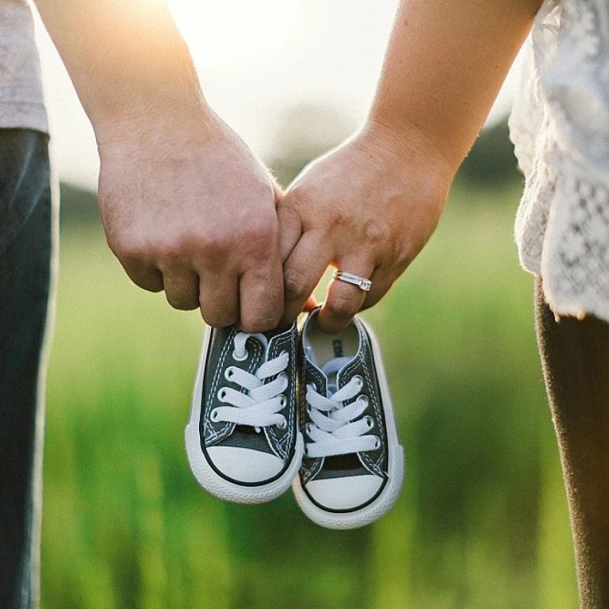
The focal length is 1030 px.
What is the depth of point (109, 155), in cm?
50.0
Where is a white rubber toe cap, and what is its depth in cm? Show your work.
Pixel: (245, 463)
Endpoints: (209, 457), (281, 470)
Span in pixels = √((281 - 209)² + (470 - 457)²) = 73 px
Physical span ≈ 3.7 cm
Distance = focal length × physical span / span in pixels = 1030 × 3.7 / 73 = 52.2 cm
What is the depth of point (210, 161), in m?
0.495
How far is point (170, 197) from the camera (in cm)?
48.9
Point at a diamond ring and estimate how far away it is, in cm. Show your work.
Pixel: (353, 279)
Endpoints: (332, 273), (370, 285)
Span in pixels = √((370 - 332)² + (285 - 273)²) = 40 px
Physical span ≈ 2.1 cm
Distance = focal length × physical span / span in pixels = 1030 × 2.1 / 40 = 54.1 cm
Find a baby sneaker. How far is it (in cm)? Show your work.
Pixel: (346, 428)
Endpoints: (317, 309), (352, 526)
Span in pixels = √((352 - 317)² + (526 - 309)²) = 220 px
Physical span ≈ 12.0 cm
Distance = focal length × physical span / span in pixels = 1030 × 12.0 / 220 = 56.2 cm
